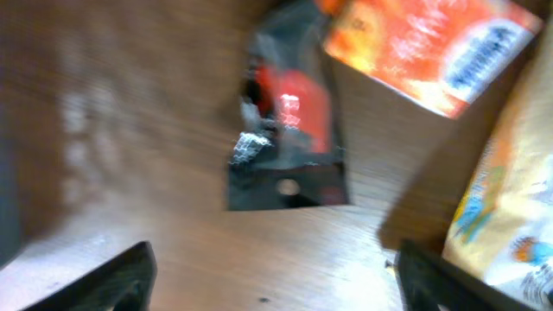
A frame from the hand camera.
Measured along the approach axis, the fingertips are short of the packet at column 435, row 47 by 6.5 cm.
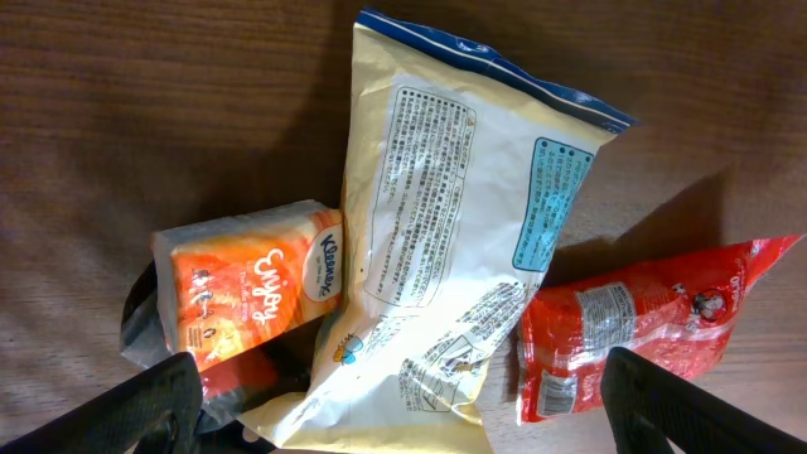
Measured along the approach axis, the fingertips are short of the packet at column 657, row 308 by 11.1 cm.
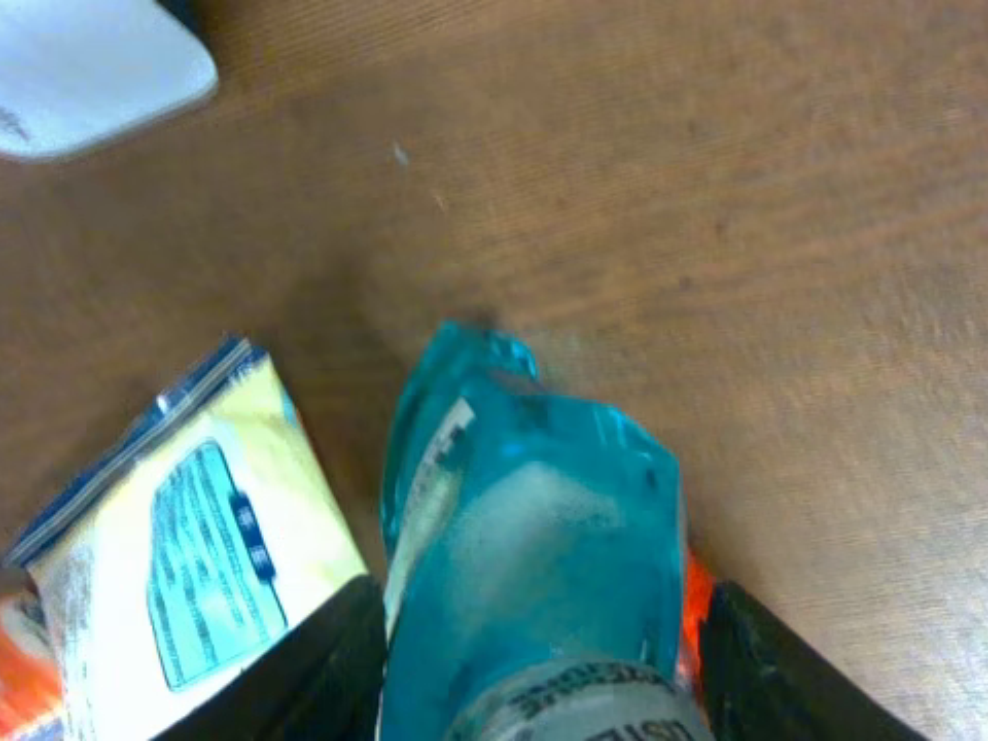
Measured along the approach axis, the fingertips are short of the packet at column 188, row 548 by 7.0 cm.
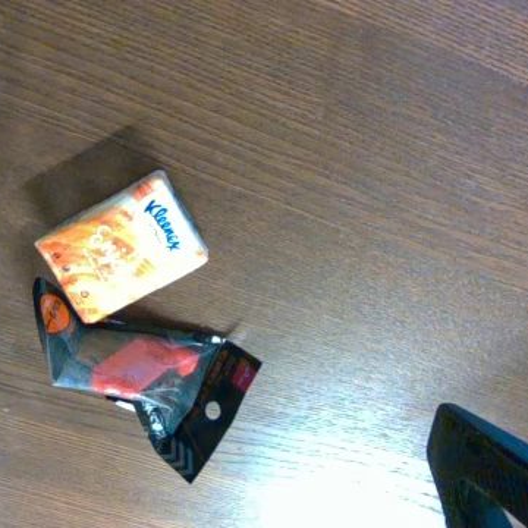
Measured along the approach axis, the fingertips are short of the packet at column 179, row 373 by 14.4 cm.
